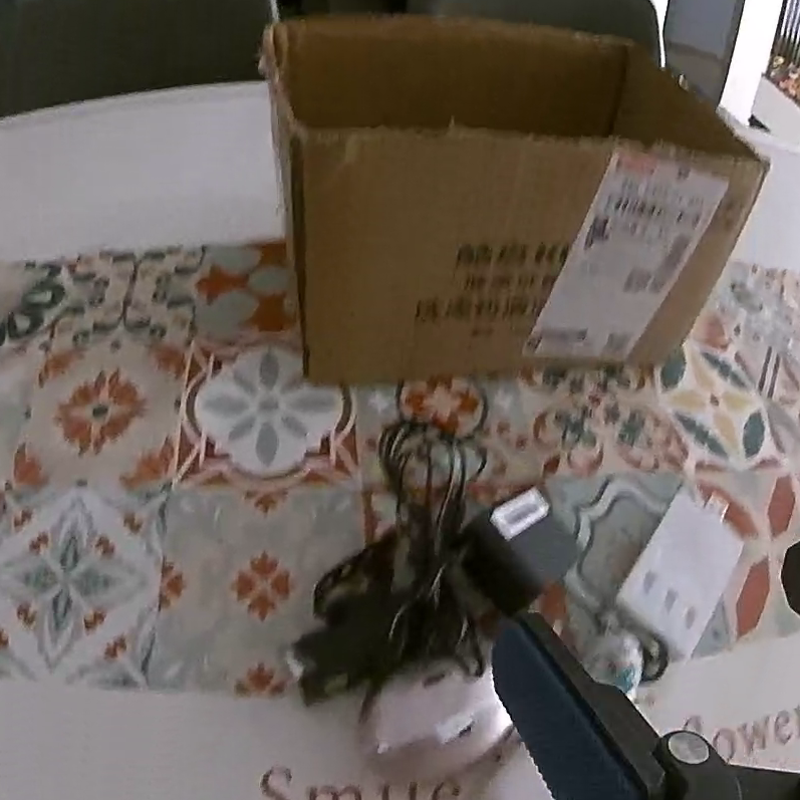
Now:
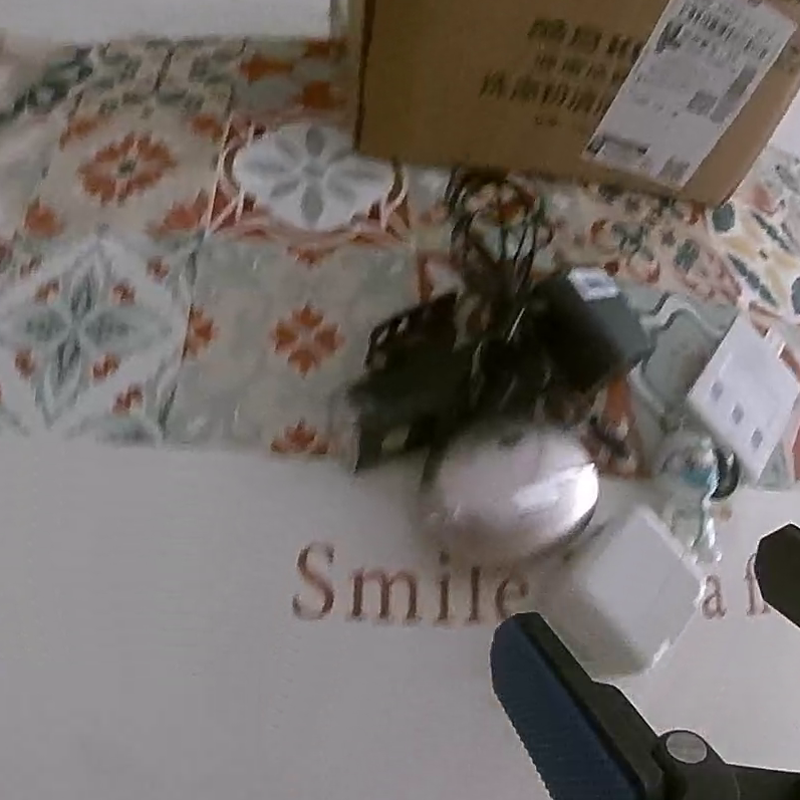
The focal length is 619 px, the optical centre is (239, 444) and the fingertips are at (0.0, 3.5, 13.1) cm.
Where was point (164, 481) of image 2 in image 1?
[147, 717]
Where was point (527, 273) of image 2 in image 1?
[454, 517]
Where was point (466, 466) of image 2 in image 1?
[397, 701]
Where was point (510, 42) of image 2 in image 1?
[439, 270]
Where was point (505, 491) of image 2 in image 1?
[430, 723]
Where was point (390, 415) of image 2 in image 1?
[330, 666]
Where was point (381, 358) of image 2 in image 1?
[324, 614]
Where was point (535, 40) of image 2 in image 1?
[463, 266]
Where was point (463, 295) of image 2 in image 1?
[402, 532]
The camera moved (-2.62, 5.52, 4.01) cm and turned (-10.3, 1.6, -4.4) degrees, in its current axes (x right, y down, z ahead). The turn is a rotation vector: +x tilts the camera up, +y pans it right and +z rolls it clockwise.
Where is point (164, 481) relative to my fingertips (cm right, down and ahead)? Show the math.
In image 1: (147, 717)
Lens distortion: too large to triangulate
Depth ≈ 21.7 cm
Right of the camera = (x − centre x) × depth ÷ focal length = (164 − 239) × 21.7 ÷ 619 = -2.6 cm
Down from the camera = (y − centre y) × depth ÷ focal length = (481 − 444) × 21.7 ÷ 619 = 1.3 cm
From the fingertips = (right, down, depth) − fingertips = (-2.6, 1.3, 21.7) − (0.0, 3.5, 13.1) = (-2.6, -2.2, 8.6) cm
Between the fingers? no
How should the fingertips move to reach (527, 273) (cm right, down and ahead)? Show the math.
In image 1: (454, 517)
Lens distortion: too large to triangulate
Depth ≈ 20.2 cm
Right of the camera ≈ 10.5 cm
Down from the camera ≈ -6.2 cm
From the fingertips = (right, down, depth) − fingertips = (10.5, -6.2, 20.2) − (0.0, 3.5, 13.1) = (10.5, -9.7, 7.1) cm
Between the fingers? no
